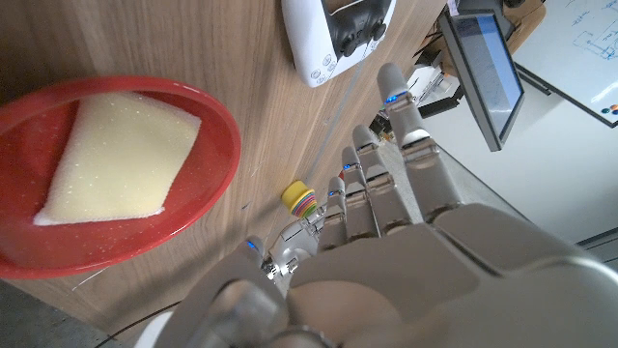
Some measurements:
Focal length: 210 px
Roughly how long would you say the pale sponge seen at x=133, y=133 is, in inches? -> 3.9 in
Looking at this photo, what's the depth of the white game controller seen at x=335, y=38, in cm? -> 20.8 cm
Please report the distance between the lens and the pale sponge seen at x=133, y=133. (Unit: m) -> 0.150 m
